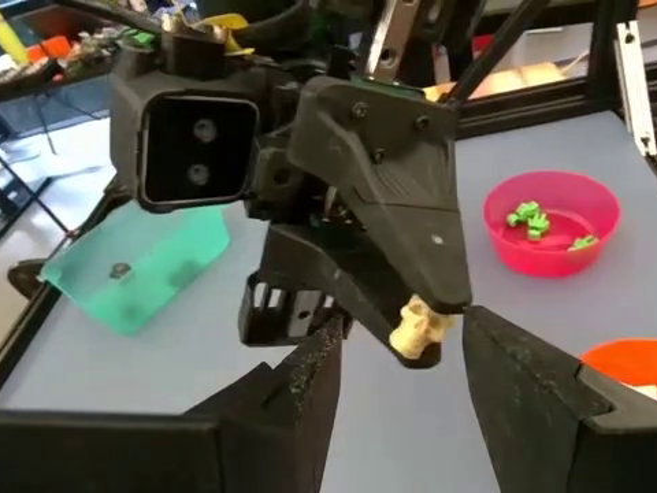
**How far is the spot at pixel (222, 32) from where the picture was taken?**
The spot at pixel (222, 32) sits about 166 millimetres away.

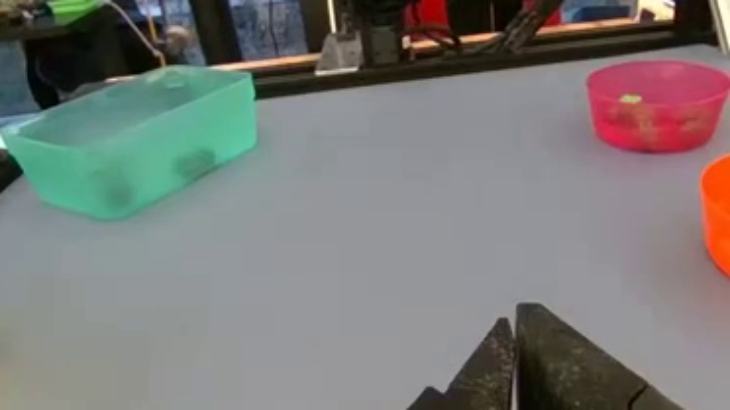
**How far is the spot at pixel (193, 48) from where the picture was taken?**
The spot at pixel (193, 48) sits about 2671 millimetres away.

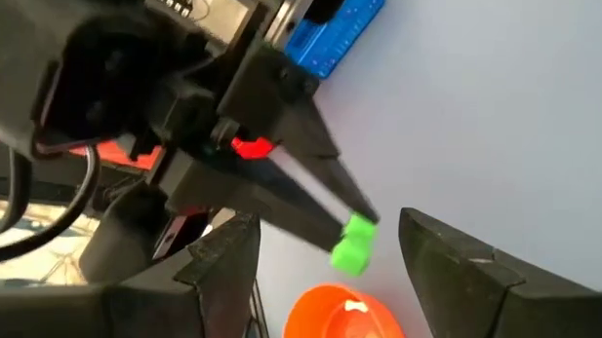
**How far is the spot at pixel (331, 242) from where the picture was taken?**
The spot at pixel (331, 242) sits about 125 millimetres away.

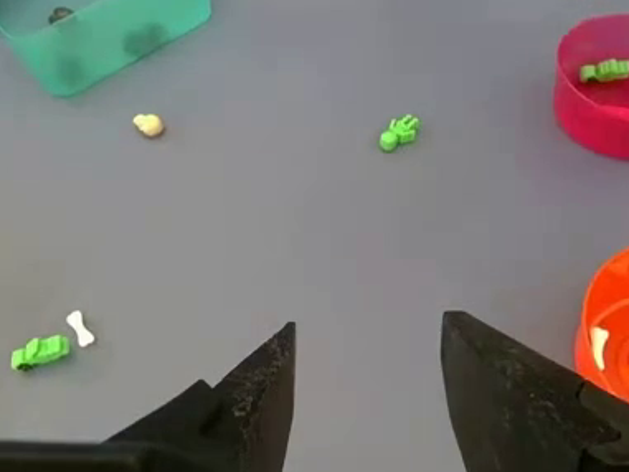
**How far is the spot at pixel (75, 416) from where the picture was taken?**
The spot at pixel (75, 416) sits about 301 millimetres away.

